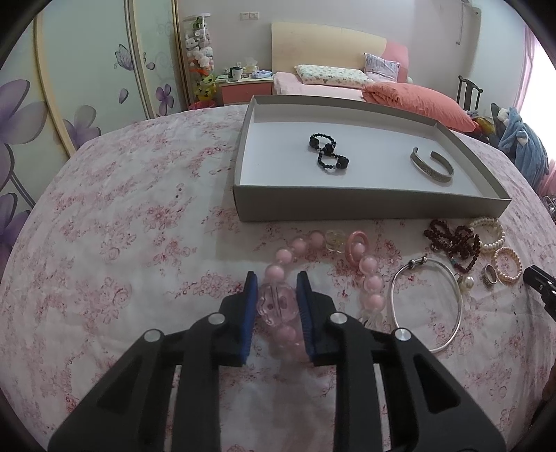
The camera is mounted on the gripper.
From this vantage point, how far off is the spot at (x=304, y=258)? 141 millimetres.
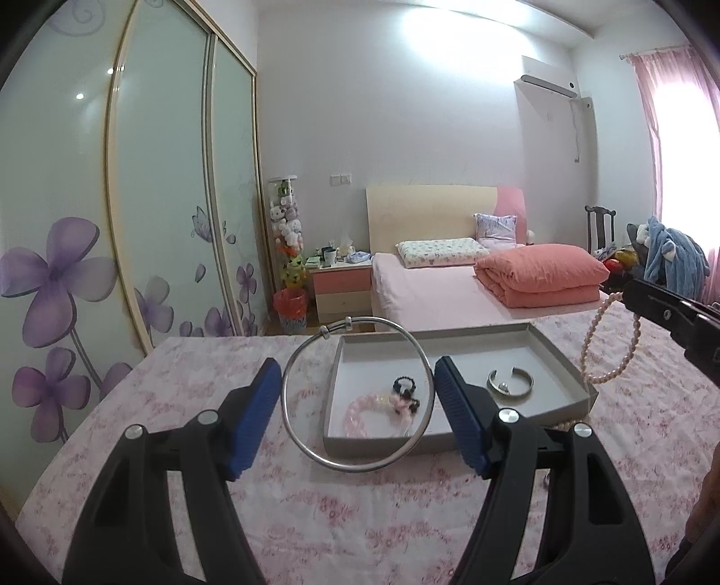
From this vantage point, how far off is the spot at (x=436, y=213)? 2205 millimetres.
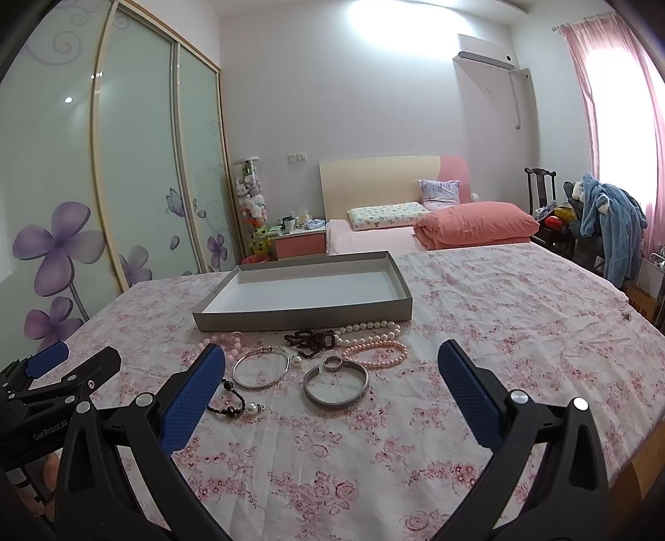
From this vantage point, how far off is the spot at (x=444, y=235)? 1233 millimetres.
